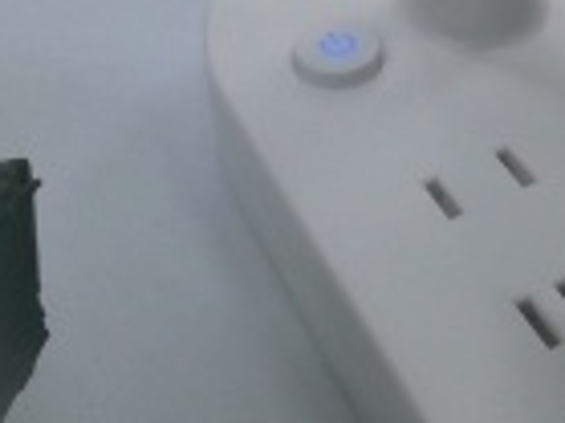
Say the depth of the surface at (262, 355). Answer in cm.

15.2cm

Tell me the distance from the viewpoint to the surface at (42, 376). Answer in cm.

15.3cm

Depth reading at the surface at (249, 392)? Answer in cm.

14.8cm

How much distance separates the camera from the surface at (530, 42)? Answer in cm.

15.2cm

